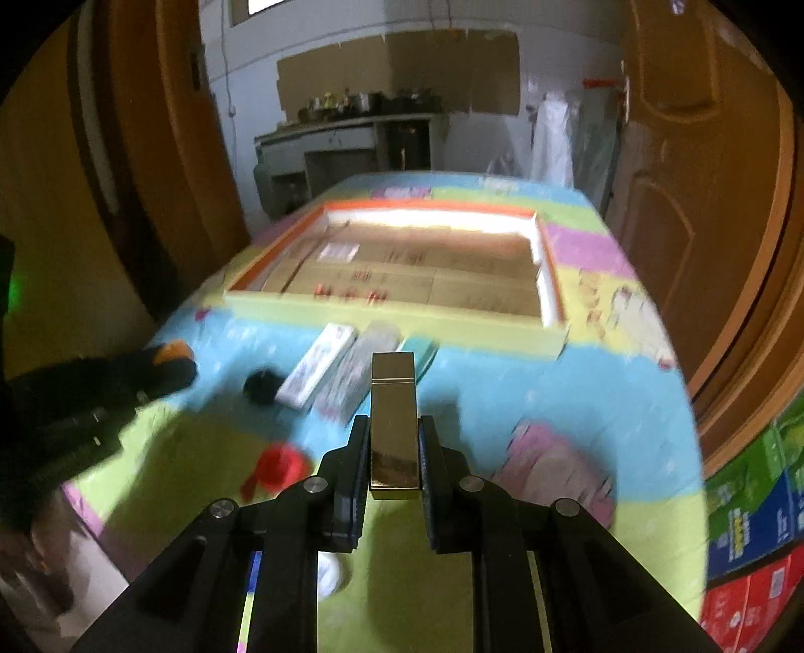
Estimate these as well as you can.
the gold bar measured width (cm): 1.7
